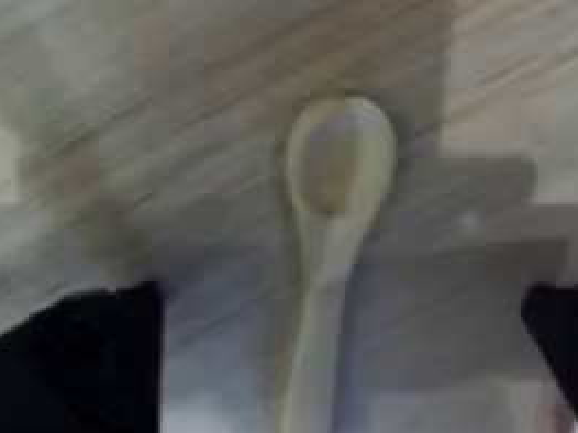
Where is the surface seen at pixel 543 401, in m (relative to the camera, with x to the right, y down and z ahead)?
(0.071, 0.052, 0.239)

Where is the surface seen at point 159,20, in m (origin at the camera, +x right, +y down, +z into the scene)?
(-0.028, -0.043, 0.174)

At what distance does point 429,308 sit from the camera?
21.9 cm

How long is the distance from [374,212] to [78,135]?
7.5cm

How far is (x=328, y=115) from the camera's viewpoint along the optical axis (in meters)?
0.190

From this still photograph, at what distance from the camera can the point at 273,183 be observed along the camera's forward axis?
195 millimetres

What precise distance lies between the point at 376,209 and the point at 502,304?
0.152 ft

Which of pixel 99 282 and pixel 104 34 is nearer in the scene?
pixel 104 34

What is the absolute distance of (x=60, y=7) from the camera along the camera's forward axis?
0.168 metres

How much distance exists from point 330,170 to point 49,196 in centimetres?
6.8

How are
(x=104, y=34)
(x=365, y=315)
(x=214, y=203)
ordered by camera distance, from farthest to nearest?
(x=365, y=315), (x=214, y=203), (x=104, y=34)

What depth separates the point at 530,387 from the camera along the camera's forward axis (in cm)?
23.6

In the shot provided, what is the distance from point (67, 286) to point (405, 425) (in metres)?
0.106

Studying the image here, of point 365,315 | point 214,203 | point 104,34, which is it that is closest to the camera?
point 104,34

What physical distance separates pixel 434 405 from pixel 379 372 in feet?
0.069

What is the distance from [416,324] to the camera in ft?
0.723

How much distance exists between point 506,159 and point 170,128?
0.081 m

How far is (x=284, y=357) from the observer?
8.59 inches

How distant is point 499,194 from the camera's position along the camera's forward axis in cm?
20.7

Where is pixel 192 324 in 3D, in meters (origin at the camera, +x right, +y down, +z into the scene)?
(-0.026, 0.028, 0.208)

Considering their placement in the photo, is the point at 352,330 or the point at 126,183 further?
the point at 352,330

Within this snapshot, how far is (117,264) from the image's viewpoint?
0.646 feet

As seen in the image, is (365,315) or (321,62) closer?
(321,62)
